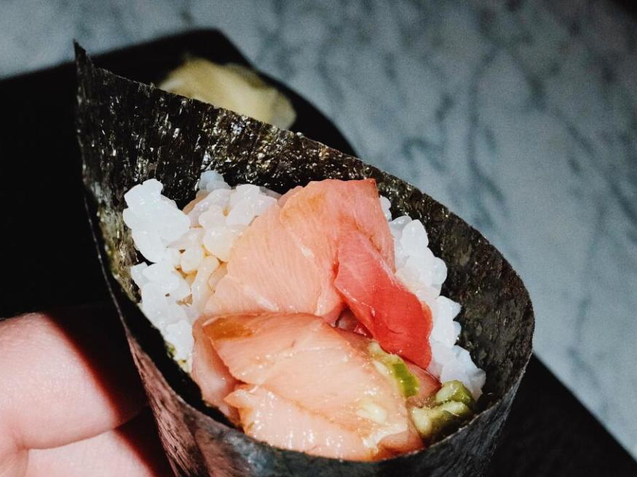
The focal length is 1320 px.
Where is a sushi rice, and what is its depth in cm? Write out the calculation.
Position in the image: (208, 250)
Endpoints: (126, 225), (459, 311)
Size in pixels = √((459 − 126)² + (311 − 225)²) = 344 px
Physical size ≈ 5.4 cm
Distance = focal length × physical size / size in pixels = 1320 × 5.4 / 344 = 20.7 cm
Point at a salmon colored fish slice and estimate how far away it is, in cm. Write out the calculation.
Position in the image: (314, 374)
Endpoints: (210, 319), (420, 441)
Size in pixels = √((420 − 210)² + (441 − 319)²) = 243 px
Physical size ≈ 3.6 cm
Distance = focal length × physical size / size in pixels = 1320 × 3.6 / 243 = 19.6 cm
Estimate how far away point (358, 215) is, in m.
0.21
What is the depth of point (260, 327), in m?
0.20
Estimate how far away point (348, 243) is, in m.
0.20
